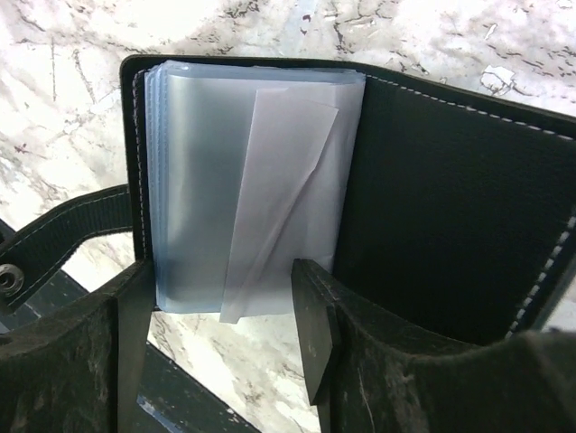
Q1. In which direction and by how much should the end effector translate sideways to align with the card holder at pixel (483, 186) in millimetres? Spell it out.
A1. Sixty-seven millimetres right

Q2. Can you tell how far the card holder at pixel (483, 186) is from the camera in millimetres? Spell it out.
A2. Ninety-seven millimetres

